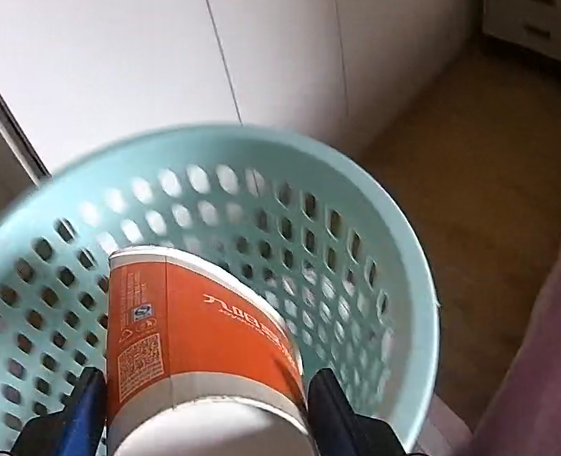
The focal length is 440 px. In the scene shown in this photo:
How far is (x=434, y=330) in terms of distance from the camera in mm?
168

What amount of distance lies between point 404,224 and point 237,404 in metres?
0.138

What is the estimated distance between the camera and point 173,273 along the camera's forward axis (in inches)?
5.32

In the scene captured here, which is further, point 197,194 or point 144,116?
point 144,116

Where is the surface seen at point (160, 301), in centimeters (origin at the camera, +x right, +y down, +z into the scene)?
(-3.4, 2.1, 12.3)

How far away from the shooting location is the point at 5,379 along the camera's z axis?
0.764 ft

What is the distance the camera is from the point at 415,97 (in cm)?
147.2

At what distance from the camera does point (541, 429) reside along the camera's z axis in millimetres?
315

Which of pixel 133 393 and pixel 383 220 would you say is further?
pixel 383 220

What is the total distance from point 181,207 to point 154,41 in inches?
15.69

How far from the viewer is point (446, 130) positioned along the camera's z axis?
1358mm

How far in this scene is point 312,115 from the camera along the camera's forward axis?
102.2cm

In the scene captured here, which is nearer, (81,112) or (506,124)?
(81,112)

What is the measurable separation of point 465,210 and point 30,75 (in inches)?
41.58

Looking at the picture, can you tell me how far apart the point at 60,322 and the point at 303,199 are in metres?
0.197

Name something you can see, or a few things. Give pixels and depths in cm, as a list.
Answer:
- basket [356, 252]: 24.2 cm
- grey nightstand [539, 8]: 138.0 cm

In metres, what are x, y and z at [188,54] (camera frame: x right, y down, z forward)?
(-0.137, -0.279, 0.656)

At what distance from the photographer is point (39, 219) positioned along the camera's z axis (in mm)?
263
